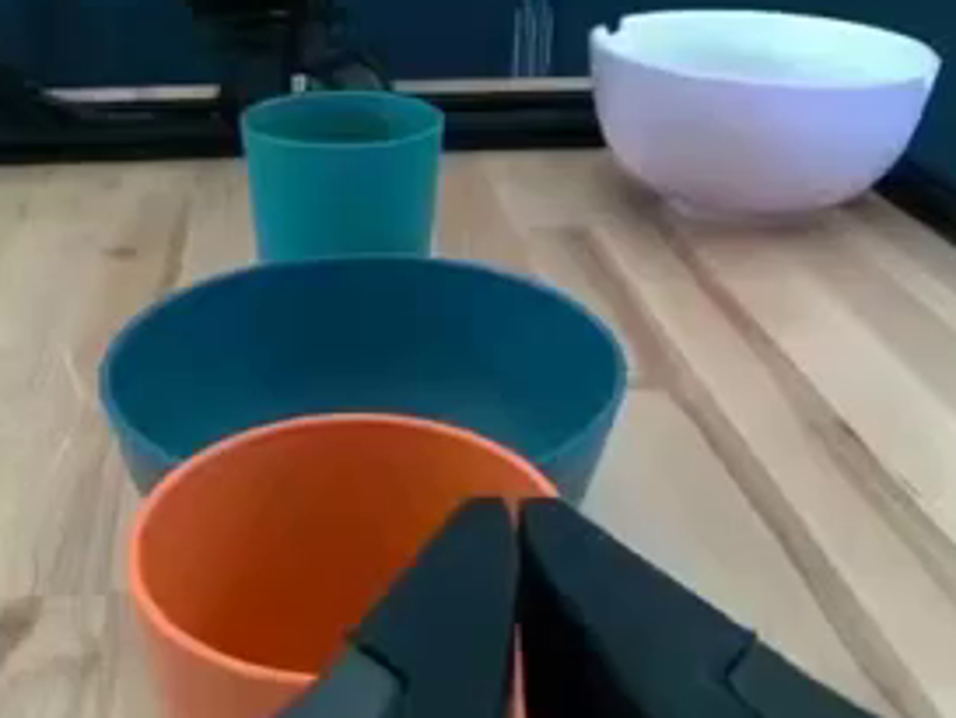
Would the gripper, opening to 8 centimetres, be too small for the pale pink bowl at (754, 99)? Answer: Yes
which way should the pale pink bowl at (754, 99) move sideways to be horizontally centered in the image? one word please. Answer: Left
